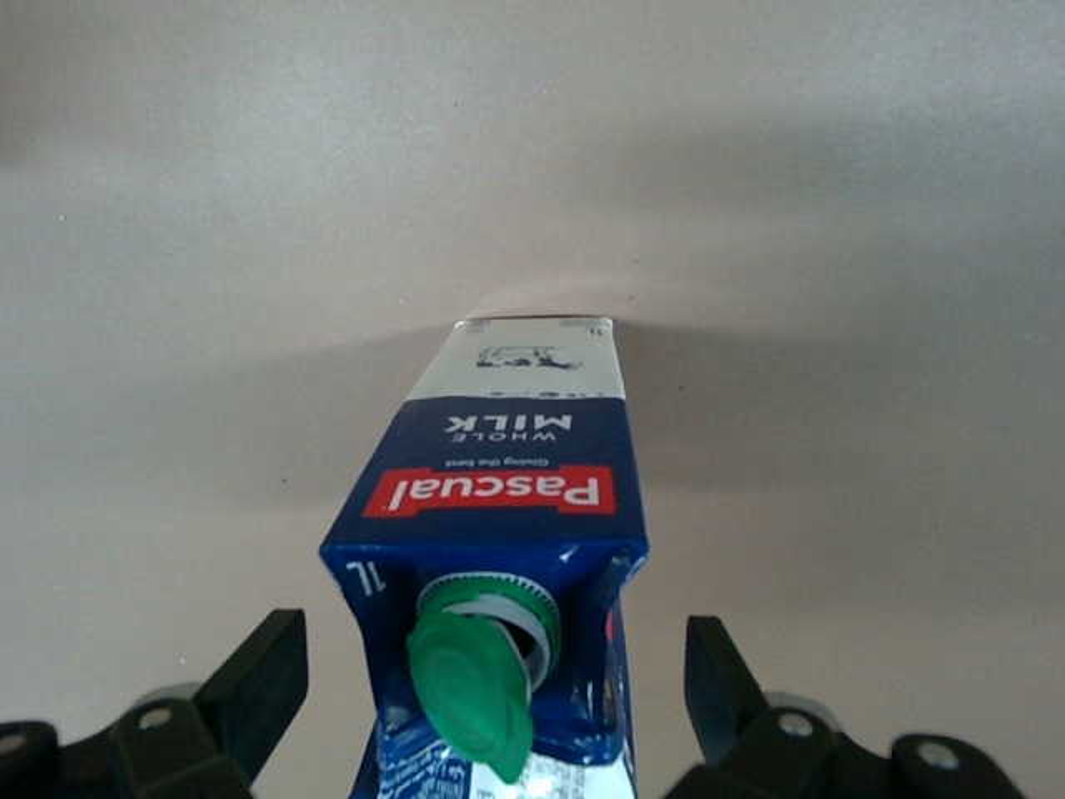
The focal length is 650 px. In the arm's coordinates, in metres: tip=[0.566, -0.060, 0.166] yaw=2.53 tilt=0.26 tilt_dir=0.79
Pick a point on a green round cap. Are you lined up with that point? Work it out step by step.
Green round cap: at (471, 683)
Going straight down, the gripper lands at: (531, 413)
Offset right in the image: about -0.001 m
Offset up in the image: about 0.024 m (measured in the arm's xy plane; from this camera angle, the point appears below the landing spot)
Image right, in the arm's axes = (cos(yaw), sin(yaw)) = (cos(2.53), sin(2.53)) = (-0.819, 0.574)
Image up, in the arm's axes = (-sin(yaw), cos(yaw)) = (-0.574, -0.819)
Move = offset right * image right + offset up * image up = -0.001 * (-0.819, 0.574) + 0.024 * (-0.574, -0.819) = (-0.013, -0.020) m
Goal = tip + move = (0.566, -0.060) + (-0.013, -0.020) = (0.553, -0.080) m
Distance to move = sqrt((-0.013)^2 + (-0.020)^2) = 0.024 m
Lined up (within 0.02 m)? 0.024 >= 0.02, so no
